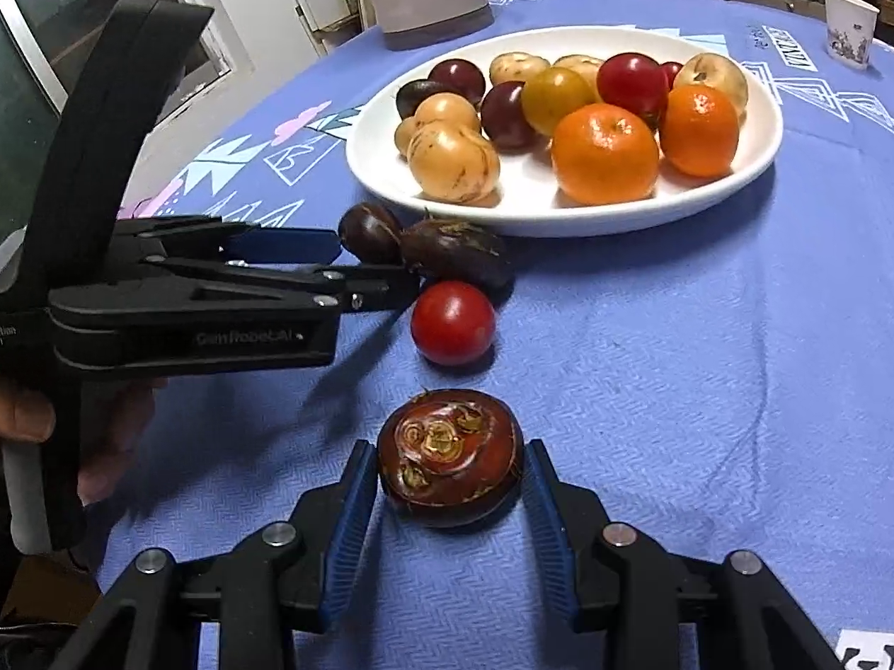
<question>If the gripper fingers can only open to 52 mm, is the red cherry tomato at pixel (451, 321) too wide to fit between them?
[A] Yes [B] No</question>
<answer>[B] No</answer>
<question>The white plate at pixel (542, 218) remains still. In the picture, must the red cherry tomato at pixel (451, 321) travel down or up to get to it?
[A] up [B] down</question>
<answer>[A] up</answer>
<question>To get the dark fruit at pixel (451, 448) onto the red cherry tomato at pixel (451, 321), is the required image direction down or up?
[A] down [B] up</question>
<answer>[B] up</answer>
